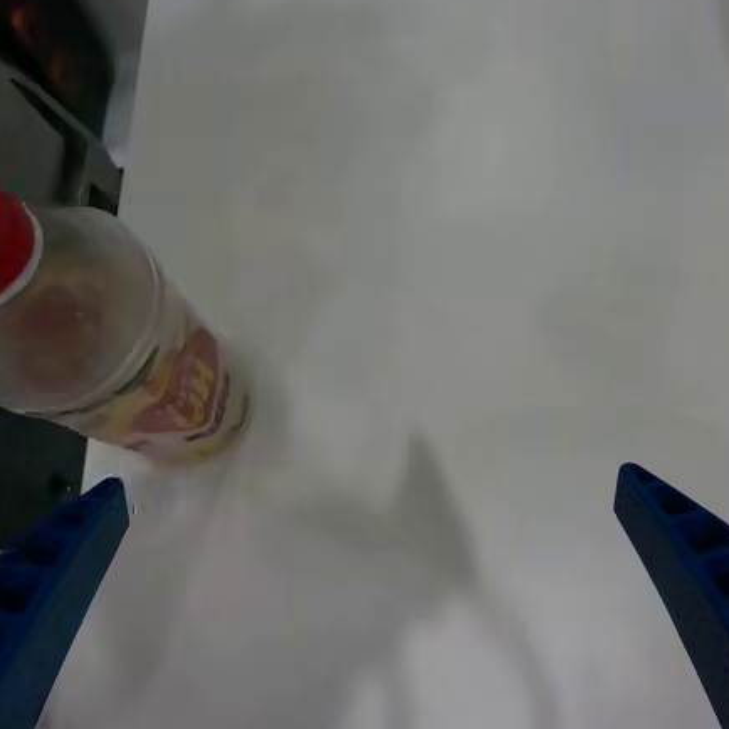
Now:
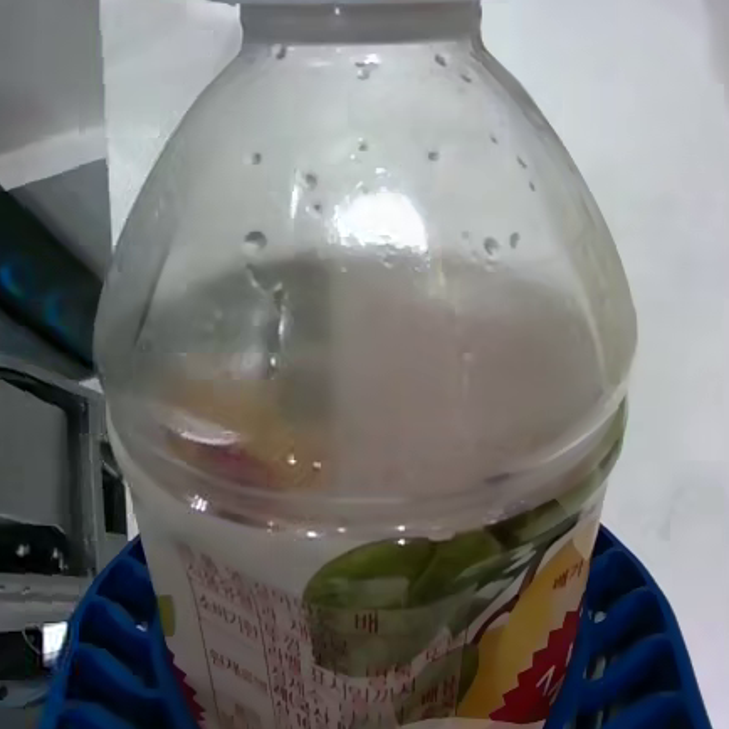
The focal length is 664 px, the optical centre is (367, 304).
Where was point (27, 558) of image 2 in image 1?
hidden
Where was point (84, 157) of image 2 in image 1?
out of view
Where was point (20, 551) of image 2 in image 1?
hidden
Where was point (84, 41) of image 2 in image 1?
out of view
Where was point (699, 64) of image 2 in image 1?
out of view
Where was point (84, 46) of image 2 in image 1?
out of view
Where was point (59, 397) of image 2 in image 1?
[64, 128]
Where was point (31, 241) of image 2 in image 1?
out of view
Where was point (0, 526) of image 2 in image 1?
out of view
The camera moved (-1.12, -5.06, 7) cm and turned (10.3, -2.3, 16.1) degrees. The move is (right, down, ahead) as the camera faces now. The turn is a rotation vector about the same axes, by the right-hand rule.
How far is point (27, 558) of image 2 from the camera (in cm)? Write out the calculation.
Match in image 1: hidden, so can't triangulate
Depth ≈ 45.4 cm
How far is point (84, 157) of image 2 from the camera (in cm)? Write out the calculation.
Match in image 1: out of view, so can't triangulate
Depth ≈ 116.4 cm
